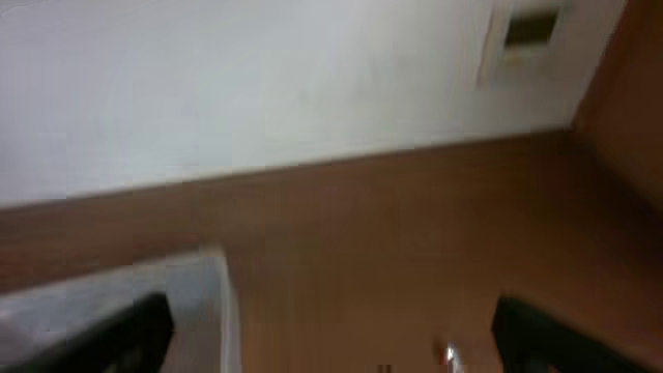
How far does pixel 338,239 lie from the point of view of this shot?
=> 53.9 cm
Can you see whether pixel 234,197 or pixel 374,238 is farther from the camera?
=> Pixel 234,197
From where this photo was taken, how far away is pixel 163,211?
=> 61.1 cm
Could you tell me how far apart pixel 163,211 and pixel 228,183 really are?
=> 12.6 cm
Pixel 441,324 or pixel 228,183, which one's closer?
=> Pixel 441,324
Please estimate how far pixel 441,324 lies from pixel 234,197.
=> 40.4 cm
